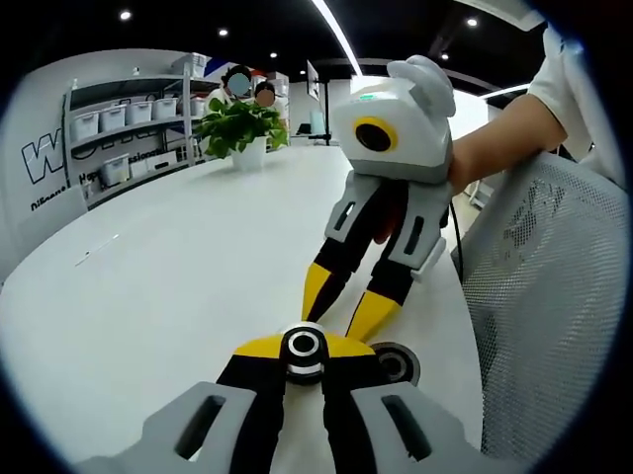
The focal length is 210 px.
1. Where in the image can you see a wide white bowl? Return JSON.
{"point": null}
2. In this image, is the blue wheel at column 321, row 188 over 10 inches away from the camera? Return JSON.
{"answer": null}
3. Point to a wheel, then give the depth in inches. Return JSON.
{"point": [304, 348], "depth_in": 4.8}
